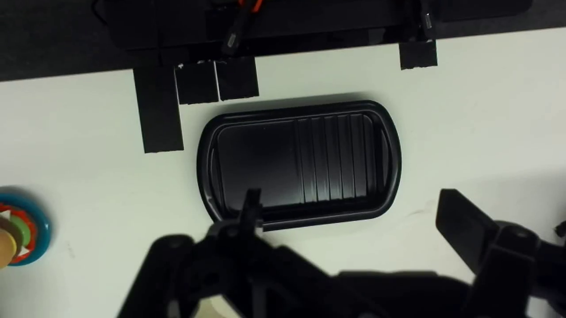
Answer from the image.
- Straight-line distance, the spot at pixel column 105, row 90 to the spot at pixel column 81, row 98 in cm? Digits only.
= 3.1
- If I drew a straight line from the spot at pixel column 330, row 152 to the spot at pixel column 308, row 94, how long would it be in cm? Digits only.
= 8.3
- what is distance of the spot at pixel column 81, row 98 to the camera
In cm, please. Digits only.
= 41.0
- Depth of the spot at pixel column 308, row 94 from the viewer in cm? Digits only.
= 43.4
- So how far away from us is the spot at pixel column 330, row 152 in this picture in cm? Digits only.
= 43.6
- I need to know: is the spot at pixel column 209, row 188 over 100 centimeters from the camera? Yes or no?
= no
